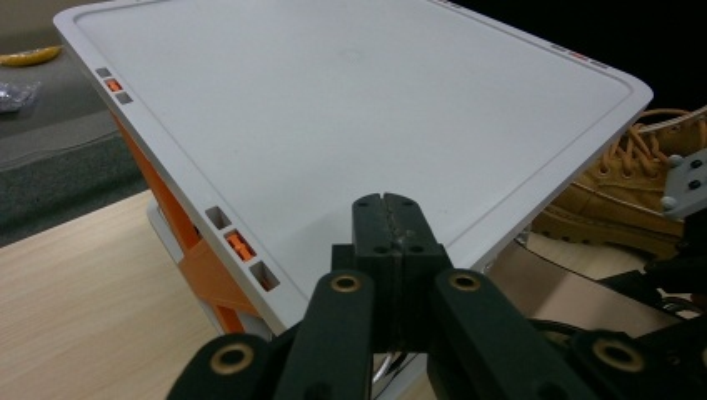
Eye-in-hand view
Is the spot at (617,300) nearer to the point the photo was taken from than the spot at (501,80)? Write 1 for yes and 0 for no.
0
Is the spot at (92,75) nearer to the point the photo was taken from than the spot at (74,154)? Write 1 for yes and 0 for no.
1
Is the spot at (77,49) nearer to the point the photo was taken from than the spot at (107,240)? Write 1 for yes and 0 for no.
1
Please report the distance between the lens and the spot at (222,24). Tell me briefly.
Roughly 217 mm.
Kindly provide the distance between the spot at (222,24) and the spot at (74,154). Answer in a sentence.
My estimate is 1395 mm.
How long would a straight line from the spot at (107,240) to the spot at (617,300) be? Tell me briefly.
Roughly 390 mm.
